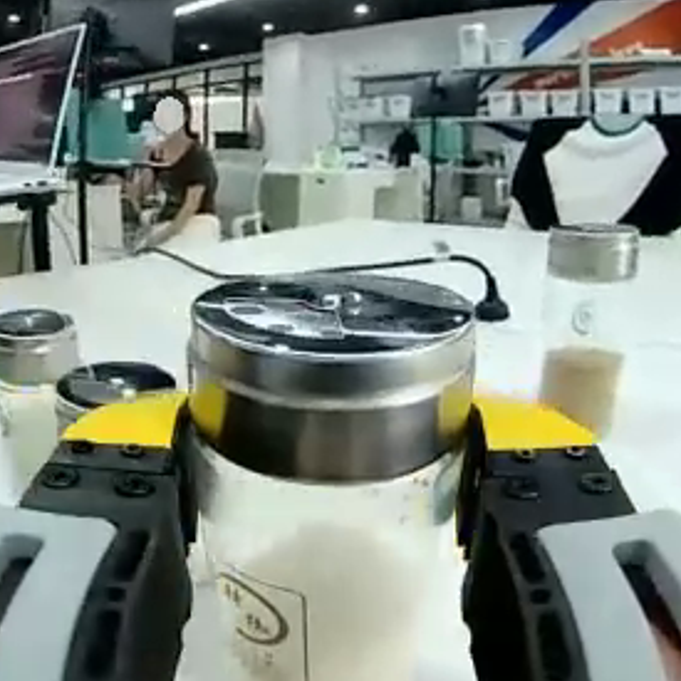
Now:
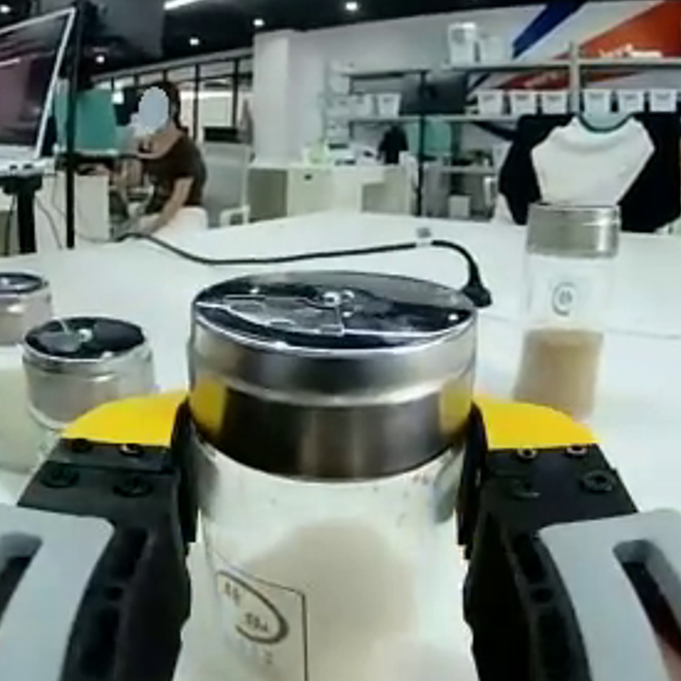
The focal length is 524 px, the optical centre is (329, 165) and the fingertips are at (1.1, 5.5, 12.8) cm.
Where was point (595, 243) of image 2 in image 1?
[617, 268]
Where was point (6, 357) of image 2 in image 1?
[32, 399]
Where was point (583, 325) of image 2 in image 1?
[602, 343]
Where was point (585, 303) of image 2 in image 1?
[603, 318]
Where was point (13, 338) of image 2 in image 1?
[38, 378]
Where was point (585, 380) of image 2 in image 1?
[606, 398]
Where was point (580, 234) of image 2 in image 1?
[603, 262]
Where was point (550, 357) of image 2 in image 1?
[572, 377]
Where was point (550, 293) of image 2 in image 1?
[571, 312]
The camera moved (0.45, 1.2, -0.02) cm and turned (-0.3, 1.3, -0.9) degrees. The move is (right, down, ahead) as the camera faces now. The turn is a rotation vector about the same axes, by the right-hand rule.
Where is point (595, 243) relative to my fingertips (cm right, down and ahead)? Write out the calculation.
Same point in image 1: (617, 268)
Lens distortion: too large to triangulate
Depth ≈ 24.2 cm
Right of the camera ≈ 13.6 cm
Down from the camera ≈ 4.0 cm
From the fingertips = (right, down, depth) - fingertips = (13.6, 4.0, 24.2) - (1.1, 5.5, 12.8) = (12.5, -1.5, 11.4) cm
Between the fingers? no
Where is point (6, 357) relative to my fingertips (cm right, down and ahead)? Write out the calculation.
Same point in image 1: (32, 399)
Lens distortion: too large to triangulate
Depth ≈ 17.5 cm
Right of the camera ≈ -13.3 cm
Down from the camera ≈ 7.9 cm
From the fingertips = (right, down, depth) - fingertips = (-13.3, 7.9, 17.5) - (1.1, 5.5, 12.8) = (-14.4, 2.4, 4.7) cm
Between the fingers? no
